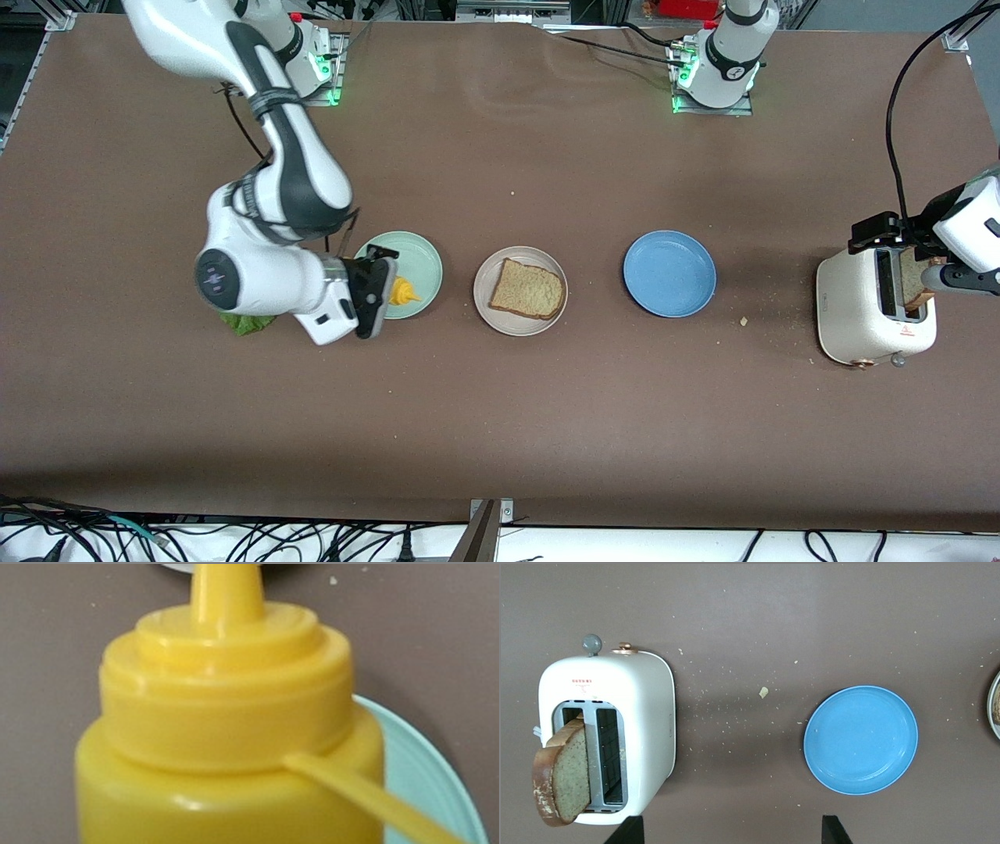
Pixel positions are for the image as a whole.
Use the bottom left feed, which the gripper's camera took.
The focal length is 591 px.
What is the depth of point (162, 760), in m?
0.081
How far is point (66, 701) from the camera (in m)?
0.414
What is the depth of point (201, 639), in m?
0.082
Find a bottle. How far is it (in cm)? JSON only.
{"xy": [216, 785], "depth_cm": 8.0}
